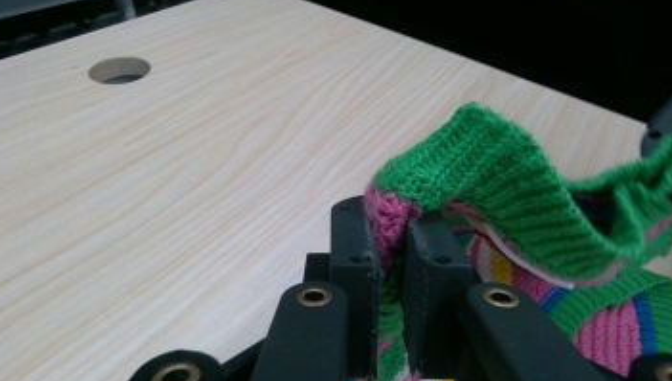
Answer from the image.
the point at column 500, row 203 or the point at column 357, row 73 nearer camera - The point at column 500, row 203
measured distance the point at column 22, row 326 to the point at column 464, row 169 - 212 mm
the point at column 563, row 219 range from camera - 98 mm
